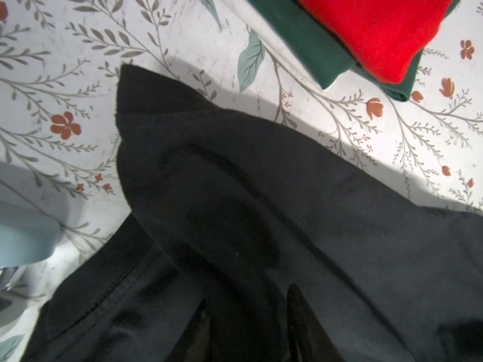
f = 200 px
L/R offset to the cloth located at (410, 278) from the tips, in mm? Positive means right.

116

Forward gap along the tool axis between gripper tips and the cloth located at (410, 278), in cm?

4.0

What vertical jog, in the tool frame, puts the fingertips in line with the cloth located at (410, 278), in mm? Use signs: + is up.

-38

